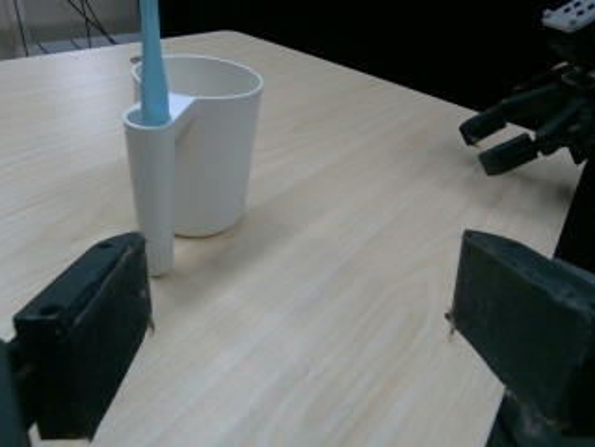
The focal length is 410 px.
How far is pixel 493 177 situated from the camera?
1.343ft

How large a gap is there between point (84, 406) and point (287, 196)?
264 millimetres

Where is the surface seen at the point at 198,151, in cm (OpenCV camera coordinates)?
(-5.6, -4.0, 22.2)

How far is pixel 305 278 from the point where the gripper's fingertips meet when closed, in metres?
0.141

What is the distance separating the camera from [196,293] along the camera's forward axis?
22.7 centimetres

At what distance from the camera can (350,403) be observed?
0.192 m

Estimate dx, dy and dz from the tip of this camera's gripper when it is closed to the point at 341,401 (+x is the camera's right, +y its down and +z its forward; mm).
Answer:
(18, 76, 78)

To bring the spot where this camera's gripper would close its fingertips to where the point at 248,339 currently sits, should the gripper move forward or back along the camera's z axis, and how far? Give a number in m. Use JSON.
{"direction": "forward", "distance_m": 0.096}

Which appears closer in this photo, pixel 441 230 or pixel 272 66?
pixel 441 230

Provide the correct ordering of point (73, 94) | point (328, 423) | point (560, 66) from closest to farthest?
point (328, 423) → point (560, 66) → point (73, 94)

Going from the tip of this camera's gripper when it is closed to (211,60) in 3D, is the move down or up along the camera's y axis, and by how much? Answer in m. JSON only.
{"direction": "up", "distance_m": 0.115}

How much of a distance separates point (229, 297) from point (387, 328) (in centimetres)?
9.2

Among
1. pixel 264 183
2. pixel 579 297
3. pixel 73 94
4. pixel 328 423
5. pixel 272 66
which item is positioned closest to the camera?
pixel 579 297

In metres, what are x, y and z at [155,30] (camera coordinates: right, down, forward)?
(-0.054, -0.073, 0.150)

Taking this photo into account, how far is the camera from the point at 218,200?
0.822 feet

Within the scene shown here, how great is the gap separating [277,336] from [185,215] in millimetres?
95

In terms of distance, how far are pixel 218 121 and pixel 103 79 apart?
325 millimetres

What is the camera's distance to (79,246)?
240mm

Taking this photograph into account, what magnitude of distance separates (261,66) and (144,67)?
45.8 centimetres

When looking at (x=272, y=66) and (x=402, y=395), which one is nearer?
(x=402, y=395)

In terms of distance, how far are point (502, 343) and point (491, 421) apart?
0.145 meters

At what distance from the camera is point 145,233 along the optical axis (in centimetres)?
20.8

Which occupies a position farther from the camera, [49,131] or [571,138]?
[49,131]

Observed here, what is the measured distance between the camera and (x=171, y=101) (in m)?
0.193

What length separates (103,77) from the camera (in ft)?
1.510

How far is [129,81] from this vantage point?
466 mm

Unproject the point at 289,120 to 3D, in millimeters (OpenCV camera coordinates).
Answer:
(-10, -113, 444)
